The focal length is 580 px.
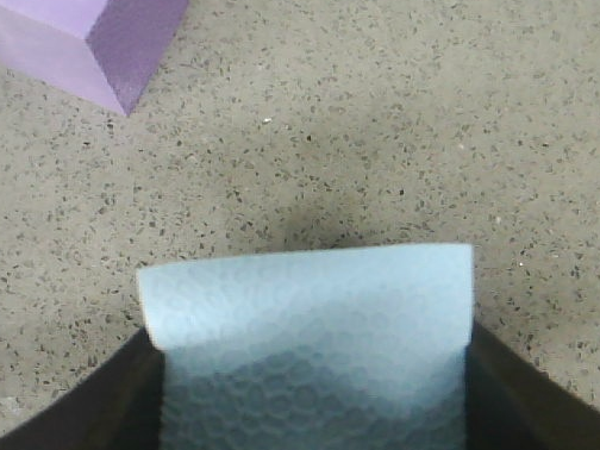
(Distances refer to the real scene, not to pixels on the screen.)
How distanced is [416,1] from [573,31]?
0.07 m

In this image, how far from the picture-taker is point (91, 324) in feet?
0.75

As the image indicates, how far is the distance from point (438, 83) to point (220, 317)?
194 mm

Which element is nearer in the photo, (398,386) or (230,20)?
(398,386)

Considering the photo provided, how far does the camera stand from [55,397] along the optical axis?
0.22m

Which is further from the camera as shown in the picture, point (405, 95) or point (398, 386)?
point (405, 95)

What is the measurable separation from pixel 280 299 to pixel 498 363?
3.7cm

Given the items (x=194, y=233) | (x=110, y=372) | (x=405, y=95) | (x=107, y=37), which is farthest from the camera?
(x=405, y=95)

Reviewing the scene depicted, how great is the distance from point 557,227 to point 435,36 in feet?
0.34

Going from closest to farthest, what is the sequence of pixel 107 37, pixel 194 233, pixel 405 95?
pixel 107 37
pixel 194 233
pixel 405 95

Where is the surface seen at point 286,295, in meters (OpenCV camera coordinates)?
(-0.002, 0.012, 0.101)

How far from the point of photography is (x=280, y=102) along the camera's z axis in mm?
255

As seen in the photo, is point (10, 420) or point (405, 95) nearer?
point (10, 420)

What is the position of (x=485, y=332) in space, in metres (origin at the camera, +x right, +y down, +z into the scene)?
(0.034, 0.020, 0.106)

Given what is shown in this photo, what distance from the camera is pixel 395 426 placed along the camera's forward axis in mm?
100

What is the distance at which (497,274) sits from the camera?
240 mm

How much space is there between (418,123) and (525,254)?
0.236ft

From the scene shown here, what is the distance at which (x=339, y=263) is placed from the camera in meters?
0.10

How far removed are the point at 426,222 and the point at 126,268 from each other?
12.4 cm

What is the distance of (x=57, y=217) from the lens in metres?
0.24

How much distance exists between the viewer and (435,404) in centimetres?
10.0

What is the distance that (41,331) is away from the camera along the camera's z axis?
0.23 meters

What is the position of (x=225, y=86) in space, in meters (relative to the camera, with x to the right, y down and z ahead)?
(-0.032, -0.061, 0.256)
